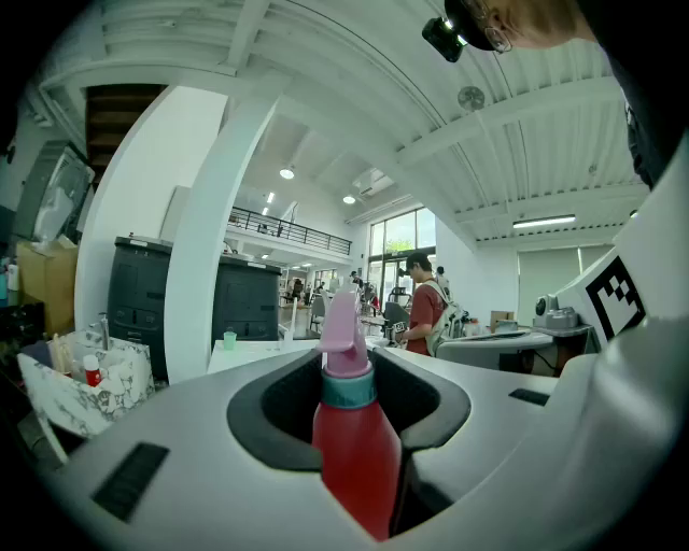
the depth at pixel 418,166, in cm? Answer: Somewhere near 182.2 centimetres.
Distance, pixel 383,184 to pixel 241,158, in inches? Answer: Roughly 235.8 inches in a straight line.
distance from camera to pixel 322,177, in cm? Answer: It's 579.0 centimetres away.
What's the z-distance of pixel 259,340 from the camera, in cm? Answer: Its depth is about 107.6 centimetres.
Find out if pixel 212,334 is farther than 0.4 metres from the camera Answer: yes
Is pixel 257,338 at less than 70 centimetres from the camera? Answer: no
